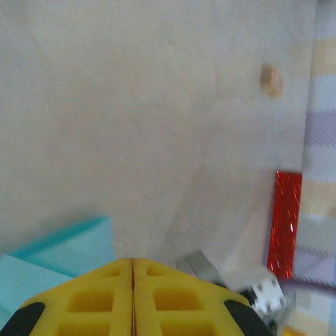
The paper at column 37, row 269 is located 7.7cm from the end effector's fingertips.
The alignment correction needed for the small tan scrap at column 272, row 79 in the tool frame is 20.4cm right and 1.5cm up.
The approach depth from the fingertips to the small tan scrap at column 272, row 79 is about 33.9cm.
